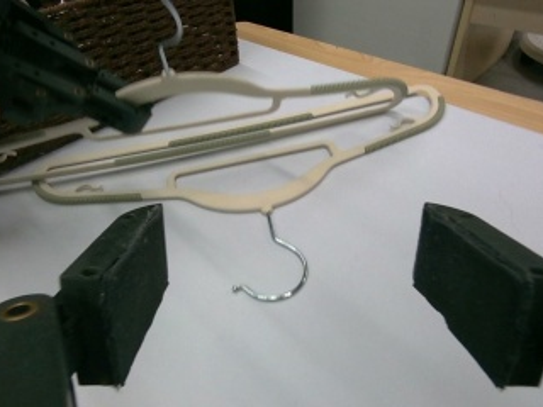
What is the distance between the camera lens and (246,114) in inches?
15.55

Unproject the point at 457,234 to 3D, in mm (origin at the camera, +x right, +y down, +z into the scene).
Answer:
(43, 7, 86)

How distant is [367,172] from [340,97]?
12.8cm

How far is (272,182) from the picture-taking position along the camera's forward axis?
31.7 centimetres

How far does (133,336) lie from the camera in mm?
80

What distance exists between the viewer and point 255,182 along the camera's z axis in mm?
319

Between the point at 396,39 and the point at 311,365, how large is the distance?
1.523 meters

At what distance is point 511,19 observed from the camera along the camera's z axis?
120.7 cm

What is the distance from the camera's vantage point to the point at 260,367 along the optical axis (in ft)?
0.673

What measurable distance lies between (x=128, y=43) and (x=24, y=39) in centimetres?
17.5

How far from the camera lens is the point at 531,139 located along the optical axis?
0.329 meters

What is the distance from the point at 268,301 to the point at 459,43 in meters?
1.432

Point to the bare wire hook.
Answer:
[304,270]

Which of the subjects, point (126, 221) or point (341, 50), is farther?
point (341, 50)

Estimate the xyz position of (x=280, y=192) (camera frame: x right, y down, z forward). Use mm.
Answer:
(7, -9, 302)

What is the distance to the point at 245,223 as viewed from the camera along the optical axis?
0.285 metres

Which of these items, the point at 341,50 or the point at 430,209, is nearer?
the point at 430,209

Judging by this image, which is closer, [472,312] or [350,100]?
[472,312]
